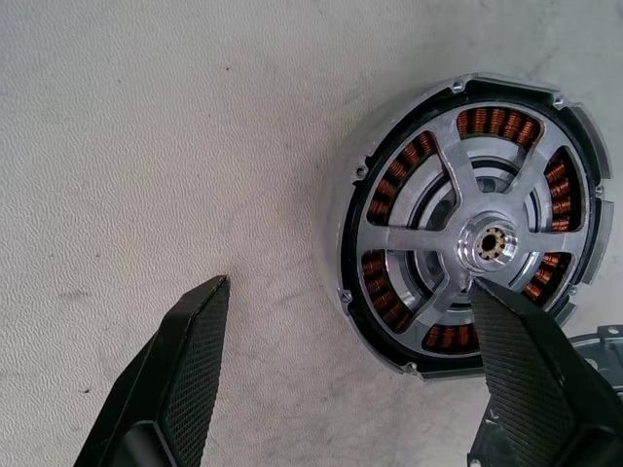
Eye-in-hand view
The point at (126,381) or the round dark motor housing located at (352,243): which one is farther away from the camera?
the round dark motor housing located at (352,243)
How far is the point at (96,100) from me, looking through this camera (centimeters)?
9.9 cm
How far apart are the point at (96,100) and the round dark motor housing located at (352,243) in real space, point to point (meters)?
0.077 m
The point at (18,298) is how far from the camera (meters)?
0.100 m
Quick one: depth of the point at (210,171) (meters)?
0.110 m
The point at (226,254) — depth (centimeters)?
11.4 cm
